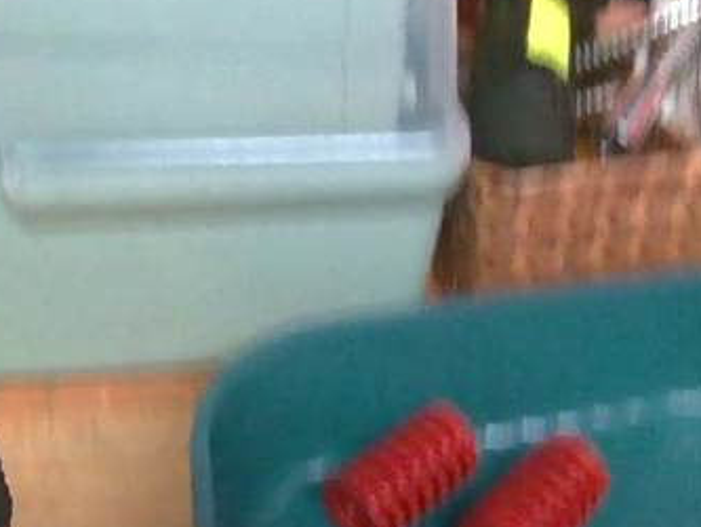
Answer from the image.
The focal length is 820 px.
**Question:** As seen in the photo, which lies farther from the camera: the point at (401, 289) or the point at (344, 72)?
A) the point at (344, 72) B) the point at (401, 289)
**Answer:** B) the point at (401, 289)

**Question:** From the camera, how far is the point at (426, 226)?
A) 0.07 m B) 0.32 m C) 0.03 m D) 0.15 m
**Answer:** B) 0.32 m

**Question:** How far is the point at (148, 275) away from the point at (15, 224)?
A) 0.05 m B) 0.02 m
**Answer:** A) 0.05 m

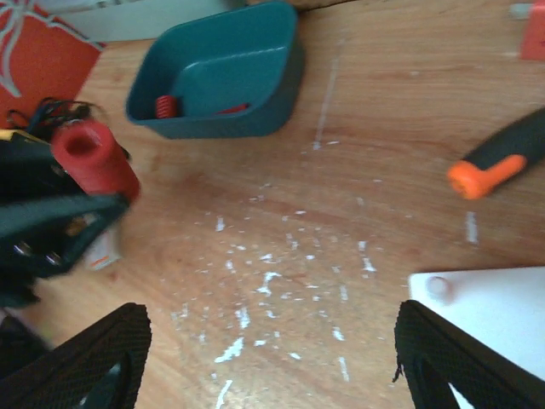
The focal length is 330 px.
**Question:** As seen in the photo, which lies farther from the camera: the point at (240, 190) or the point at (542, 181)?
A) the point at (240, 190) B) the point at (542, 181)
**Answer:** A) the point at (240, 190)

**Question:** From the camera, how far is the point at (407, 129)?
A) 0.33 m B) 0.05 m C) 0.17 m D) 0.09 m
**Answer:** A) 0.33 m

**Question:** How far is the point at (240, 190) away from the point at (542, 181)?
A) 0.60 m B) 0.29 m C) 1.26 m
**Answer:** B) 0.29 m

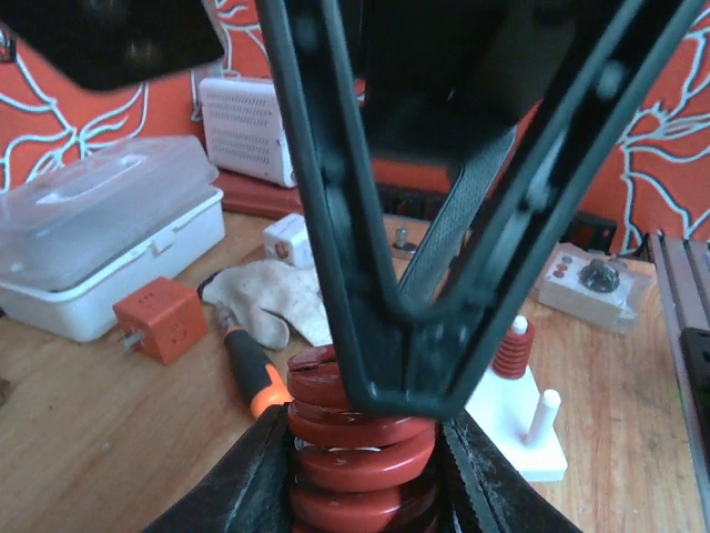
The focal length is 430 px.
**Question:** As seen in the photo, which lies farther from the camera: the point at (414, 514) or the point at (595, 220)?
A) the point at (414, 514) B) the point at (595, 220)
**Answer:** B) the point at (595, 220)

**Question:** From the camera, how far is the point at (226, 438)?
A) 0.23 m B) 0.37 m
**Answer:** B) 0.37 m

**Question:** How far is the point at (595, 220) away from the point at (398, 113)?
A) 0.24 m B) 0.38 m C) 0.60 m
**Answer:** C) 0.60 m

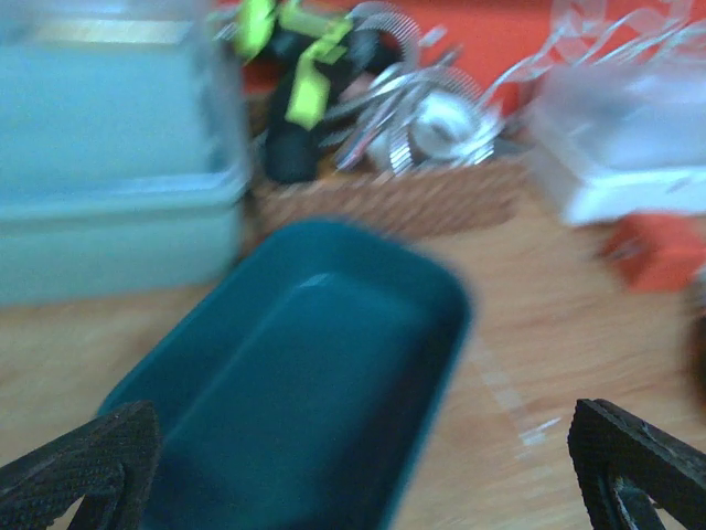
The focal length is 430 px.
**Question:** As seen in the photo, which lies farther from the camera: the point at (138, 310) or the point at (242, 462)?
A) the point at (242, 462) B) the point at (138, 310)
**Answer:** B) the point at (138, 310)

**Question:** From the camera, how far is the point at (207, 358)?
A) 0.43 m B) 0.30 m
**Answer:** B) 0.30 m

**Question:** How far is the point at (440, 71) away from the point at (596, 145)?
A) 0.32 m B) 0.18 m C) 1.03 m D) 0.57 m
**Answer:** B) 0.18 m

